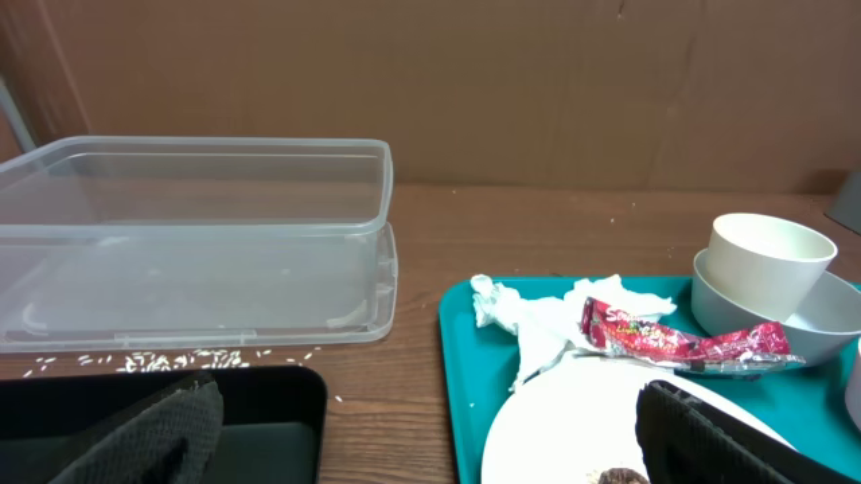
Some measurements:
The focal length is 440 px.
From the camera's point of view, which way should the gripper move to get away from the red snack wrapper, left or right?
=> Left.
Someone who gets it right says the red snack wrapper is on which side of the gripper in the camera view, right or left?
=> Right.
